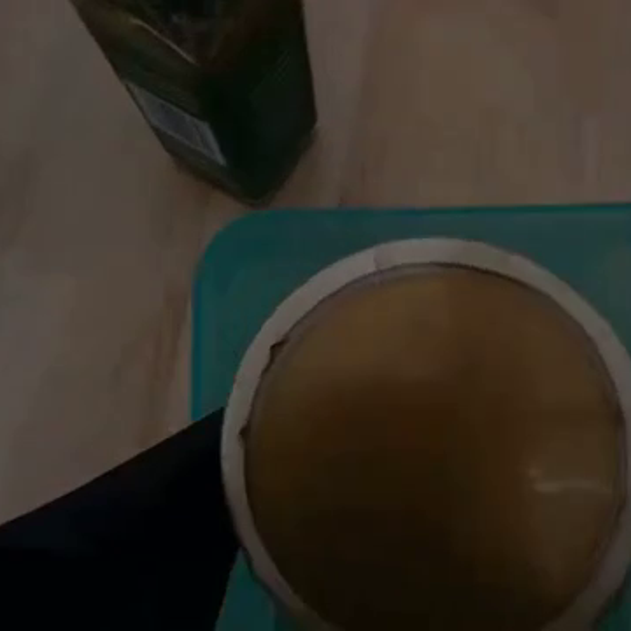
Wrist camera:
How far are the pincers' tips from the tan-lidded spice jar seen at (439, 437), in millimetres? Tell me briefly.
I estimate 32 mm.
